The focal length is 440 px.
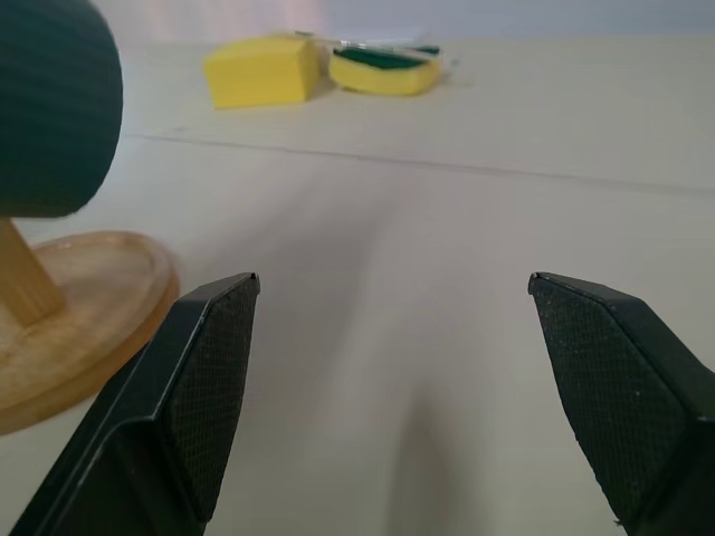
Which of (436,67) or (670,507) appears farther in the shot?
(436,67)

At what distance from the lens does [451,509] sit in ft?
0.434

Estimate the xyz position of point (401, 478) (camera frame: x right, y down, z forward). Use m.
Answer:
(0.016, 0.069, 0.143)

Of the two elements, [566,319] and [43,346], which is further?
[43,346]

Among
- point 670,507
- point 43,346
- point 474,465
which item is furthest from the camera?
point 43,346

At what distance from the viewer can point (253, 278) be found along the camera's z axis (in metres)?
0.098

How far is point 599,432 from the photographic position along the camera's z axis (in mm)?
74

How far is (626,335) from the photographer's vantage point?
0.068m

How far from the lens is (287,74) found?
428 millimetres

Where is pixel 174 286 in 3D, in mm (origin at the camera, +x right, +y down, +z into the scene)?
(-96, 10, 238)

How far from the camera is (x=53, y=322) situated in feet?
0.688

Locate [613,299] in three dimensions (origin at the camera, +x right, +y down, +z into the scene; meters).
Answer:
(0.046, 0.006, 0.076)

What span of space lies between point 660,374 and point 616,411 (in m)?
0.012

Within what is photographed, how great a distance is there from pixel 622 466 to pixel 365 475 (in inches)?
3.66

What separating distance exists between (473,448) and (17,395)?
0.181 meters

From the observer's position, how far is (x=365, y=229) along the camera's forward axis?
0.263 meters

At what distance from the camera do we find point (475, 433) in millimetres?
150

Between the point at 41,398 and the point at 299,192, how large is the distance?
7.49 inches

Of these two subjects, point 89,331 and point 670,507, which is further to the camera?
point 89,331

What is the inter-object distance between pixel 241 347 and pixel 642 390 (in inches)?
2.68

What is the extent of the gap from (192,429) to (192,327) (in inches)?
0.60

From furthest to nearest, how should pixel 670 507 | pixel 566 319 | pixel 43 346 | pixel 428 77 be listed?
1. pixel 428 77
2. pixel 43 346
3. pixel 566 319
4. pixel 670 507

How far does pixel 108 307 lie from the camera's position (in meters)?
0.216
